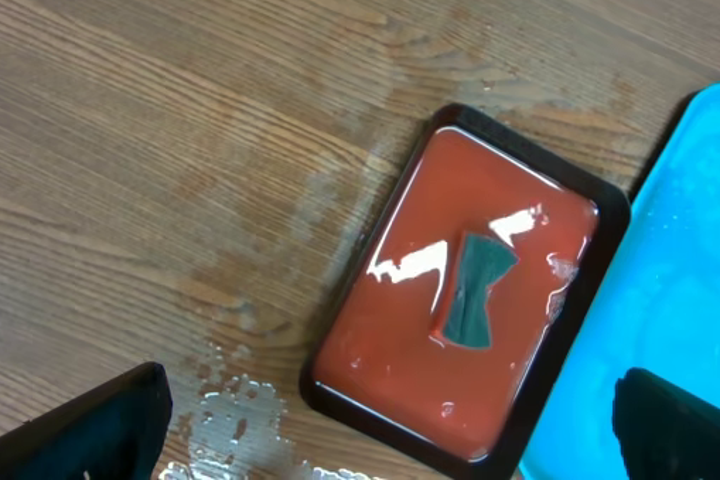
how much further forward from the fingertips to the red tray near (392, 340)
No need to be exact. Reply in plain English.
Depth-wise, along the approach, the red tray near (392, 340) lies in front of the fingers by 24 cm.
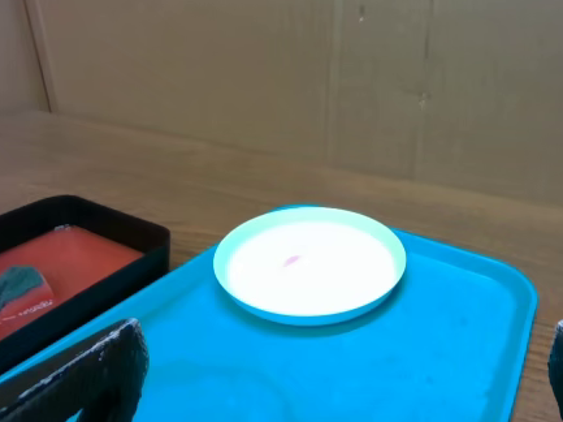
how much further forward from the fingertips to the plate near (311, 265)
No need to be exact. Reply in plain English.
Depth-wise, along the approach, the plate near (311, 265) lies in front of the fingers by 28 cm.
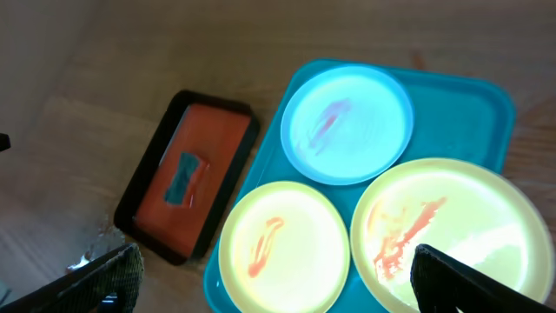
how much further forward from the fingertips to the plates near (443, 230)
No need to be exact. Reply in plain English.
Depth-wise, along the approach, the plates near (443, 230) lies in front of the fingers by 19 cm.
